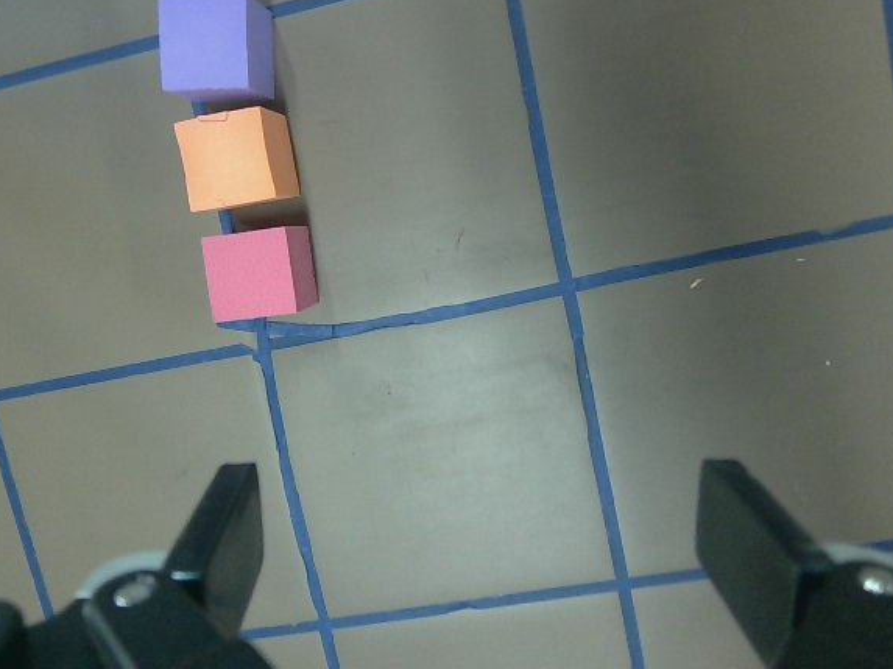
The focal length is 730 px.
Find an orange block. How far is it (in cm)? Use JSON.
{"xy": [236, 153], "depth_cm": 48.0}
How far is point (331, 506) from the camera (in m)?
0.57
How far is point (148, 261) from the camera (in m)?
0.56
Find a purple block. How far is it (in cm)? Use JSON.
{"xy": [215, 36], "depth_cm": 46.5}
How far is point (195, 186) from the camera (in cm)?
48.7
